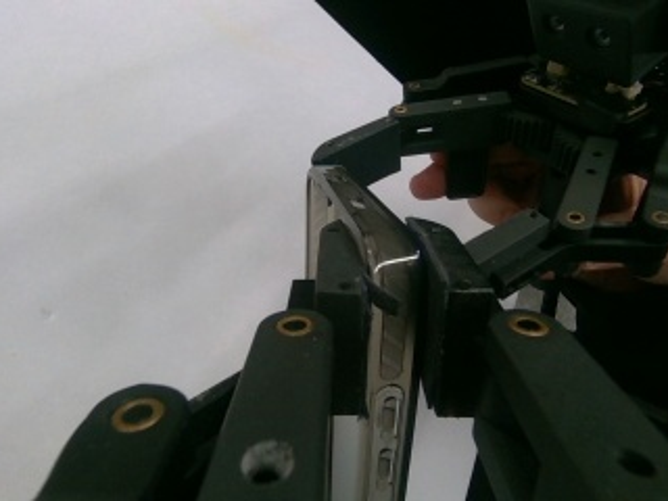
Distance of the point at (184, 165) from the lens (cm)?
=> 28.8 centimetres
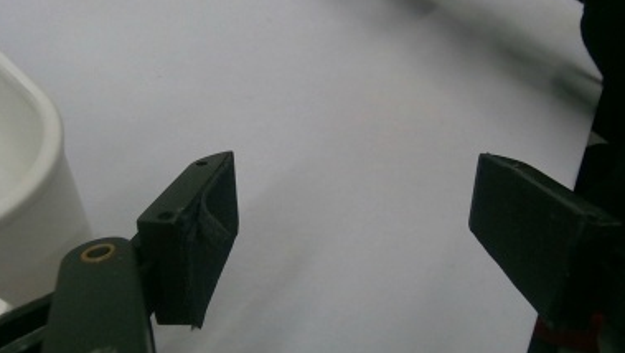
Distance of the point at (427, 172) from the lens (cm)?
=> 22.7 centimetres
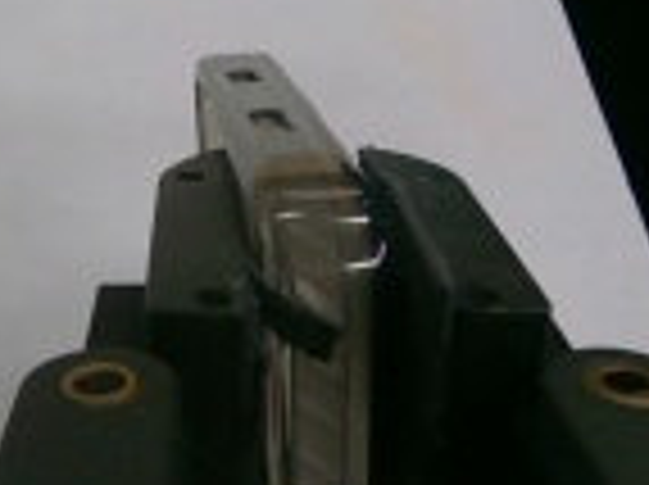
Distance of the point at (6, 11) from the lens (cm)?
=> 24.1 centimetres
